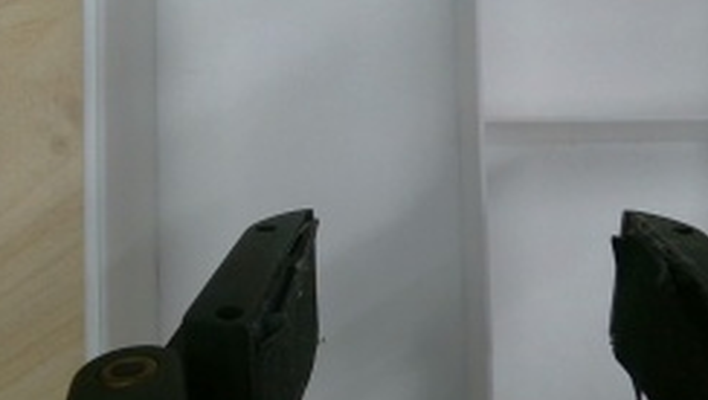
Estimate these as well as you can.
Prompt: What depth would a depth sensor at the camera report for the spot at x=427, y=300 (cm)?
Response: 15.1

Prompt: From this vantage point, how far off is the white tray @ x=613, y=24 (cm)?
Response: 15.4

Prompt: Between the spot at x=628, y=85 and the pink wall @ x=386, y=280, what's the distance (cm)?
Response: pink wall not found

